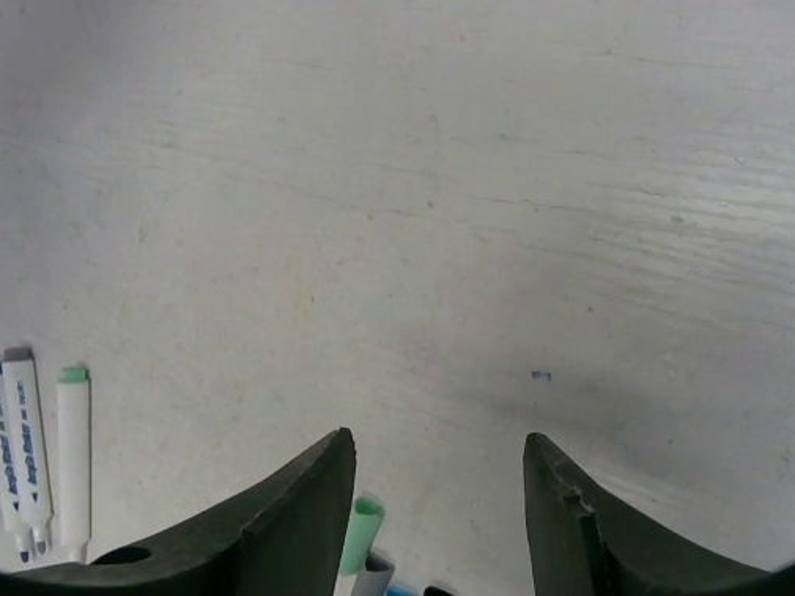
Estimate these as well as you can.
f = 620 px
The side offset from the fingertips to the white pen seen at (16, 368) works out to 0.225 metres left.
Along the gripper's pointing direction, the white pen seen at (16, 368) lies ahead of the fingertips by 0.120 metres.
